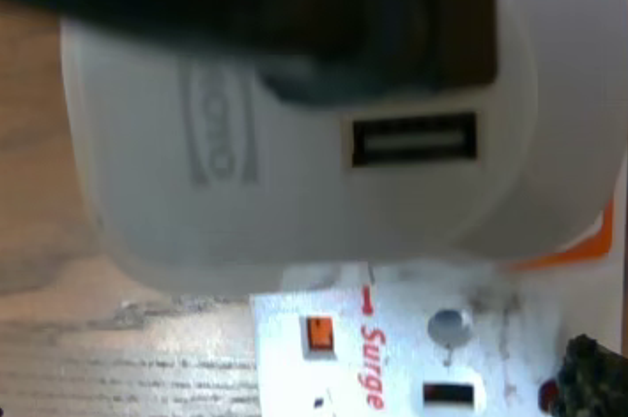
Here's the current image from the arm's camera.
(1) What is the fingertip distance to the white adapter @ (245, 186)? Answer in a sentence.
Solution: The white adapter @ (245, 186) lies roughly 0.045 metres from the fingertips.
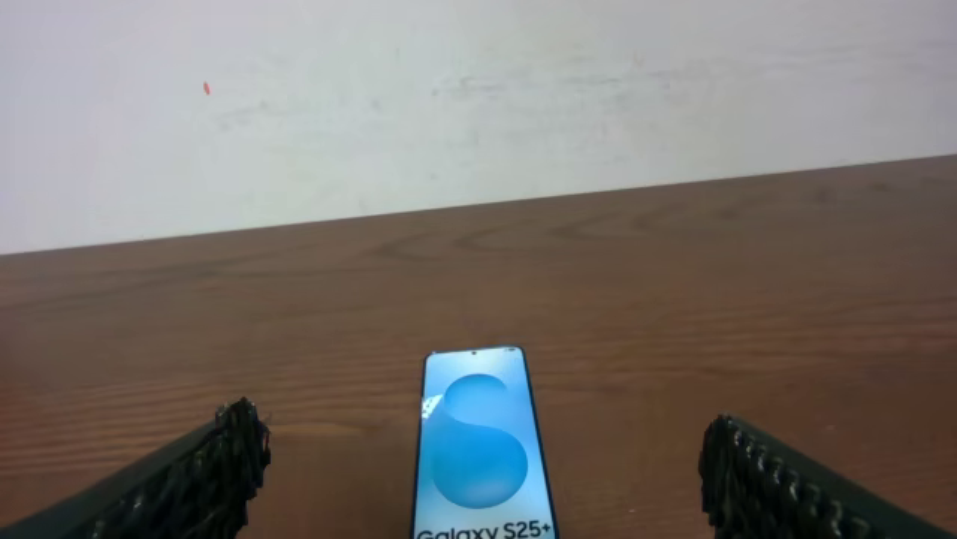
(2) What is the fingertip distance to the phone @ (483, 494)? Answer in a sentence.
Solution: The phone @ (483, 494) lies roughly 0.187 metres from the fingertips.
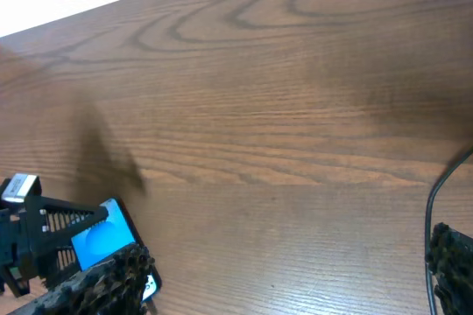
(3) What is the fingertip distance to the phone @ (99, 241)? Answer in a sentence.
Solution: The phone @ (99, 241) lies roughly 0.393 metres from the fingertips.
